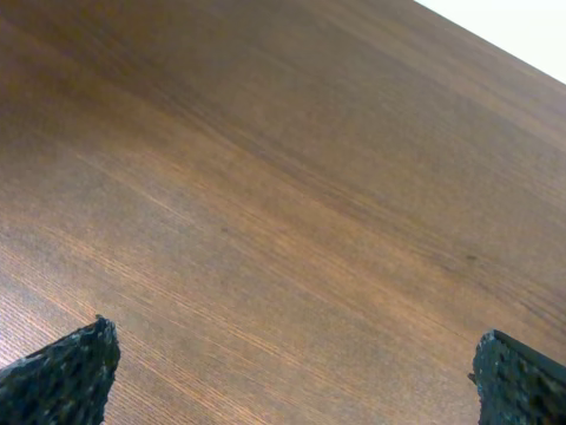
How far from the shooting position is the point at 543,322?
0.416 meters

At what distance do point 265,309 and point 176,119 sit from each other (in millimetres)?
237

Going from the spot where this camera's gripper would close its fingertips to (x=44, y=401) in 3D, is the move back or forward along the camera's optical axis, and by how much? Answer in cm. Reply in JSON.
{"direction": "back", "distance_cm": 2.3}

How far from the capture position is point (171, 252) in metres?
0.381

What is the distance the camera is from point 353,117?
0.489 meters

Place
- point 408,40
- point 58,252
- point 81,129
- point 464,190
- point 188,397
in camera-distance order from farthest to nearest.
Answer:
point 408,40 → point 464,190 → point 81,129 → point 58,252 → point 188,397

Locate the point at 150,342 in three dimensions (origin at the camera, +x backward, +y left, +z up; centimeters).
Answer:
(-34.5, 11.7, -11.6)

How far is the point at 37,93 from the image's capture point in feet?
1.406

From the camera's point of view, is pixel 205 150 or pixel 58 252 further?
pixel 205 150

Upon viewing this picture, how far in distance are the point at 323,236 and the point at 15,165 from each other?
0.318 metres

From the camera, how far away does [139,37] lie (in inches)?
19.06

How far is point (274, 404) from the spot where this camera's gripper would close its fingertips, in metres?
0.281

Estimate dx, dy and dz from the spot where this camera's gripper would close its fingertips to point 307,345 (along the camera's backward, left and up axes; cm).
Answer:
(-27.1, -1.9, -9.3)

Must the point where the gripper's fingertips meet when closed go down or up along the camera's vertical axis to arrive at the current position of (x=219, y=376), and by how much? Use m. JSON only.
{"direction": "down", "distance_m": 0.111}

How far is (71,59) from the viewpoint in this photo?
45.4 cm

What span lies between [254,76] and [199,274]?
26.3 centimetres

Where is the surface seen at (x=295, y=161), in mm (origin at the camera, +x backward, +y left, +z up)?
(-448, -15, 60)

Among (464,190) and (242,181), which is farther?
(464,190)

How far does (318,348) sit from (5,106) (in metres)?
0.409

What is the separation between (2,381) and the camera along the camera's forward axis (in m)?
0.067

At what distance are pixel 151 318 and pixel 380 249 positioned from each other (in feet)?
0.796

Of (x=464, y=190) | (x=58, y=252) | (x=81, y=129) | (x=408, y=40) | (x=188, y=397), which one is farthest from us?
(x=408, y=40)

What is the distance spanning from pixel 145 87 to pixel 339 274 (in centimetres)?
30.8

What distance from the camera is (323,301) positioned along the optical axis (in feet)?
1.265

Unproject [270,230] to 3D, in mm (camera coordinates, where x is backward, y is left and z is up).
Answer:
(-408, 13, -19)

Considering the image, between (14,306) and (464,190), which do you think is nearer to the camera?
(14,306)

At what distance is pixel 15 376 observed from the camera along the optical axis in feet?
0.227
